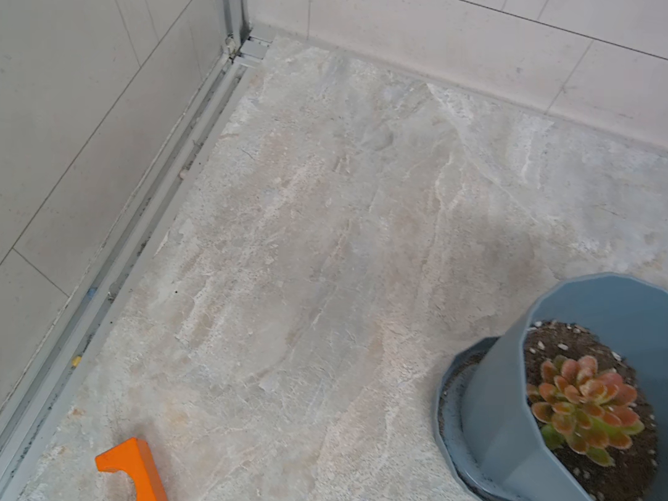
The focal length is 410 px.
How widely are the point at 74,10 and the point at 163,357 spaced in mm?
264

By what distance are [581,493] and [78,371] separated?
0.363 meters

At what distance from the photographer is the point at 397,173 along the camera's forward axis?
1.482ft

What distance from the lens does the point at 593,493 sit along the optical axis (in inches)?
9.96

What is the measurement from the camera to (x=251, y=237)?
397 mm

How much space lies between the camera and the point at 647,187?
0.478 meters

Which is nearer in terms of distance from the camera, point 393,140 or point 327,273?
point 327,273

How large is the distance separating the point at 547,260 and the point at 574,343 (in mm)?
133

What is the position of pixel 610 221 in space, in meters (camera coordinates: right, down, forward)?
(0.286, -0.025, 0.451)

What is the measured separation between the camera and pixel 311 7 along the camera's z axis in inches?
20.76

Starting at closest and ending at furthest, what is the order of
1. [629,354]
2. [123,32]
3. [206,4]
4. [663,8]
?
[629,354] → [123,32] → [663,8] → [206,4]

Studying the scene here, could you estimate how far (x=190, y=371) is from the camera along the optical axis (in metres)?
0.330

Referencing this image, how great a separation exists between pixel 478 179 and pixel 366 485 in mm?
311

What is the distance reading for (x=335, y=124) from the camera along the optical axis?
1.560ft

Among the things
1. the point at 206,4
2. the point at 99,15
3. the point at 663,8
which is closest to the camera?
the point at 99,15

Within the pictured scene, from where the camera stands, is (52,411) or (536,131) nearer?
(52,411)

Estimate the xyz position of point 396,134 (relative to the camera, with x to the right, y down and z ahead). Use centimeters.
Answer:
(6.7, -11.6, 47.6)

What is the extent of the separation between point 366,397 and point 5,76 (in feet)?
1.129

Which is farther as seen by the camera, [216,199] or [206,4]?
[206,4]

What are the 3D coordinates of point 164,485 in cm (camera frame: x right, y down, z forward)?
(-12.8, 16.5, 28.7)

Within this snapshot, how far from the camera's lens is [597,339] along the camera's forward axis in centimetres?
30.8

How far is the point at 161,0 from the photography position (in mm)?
430

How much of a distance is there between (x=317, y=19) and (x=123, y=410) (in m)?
0.466
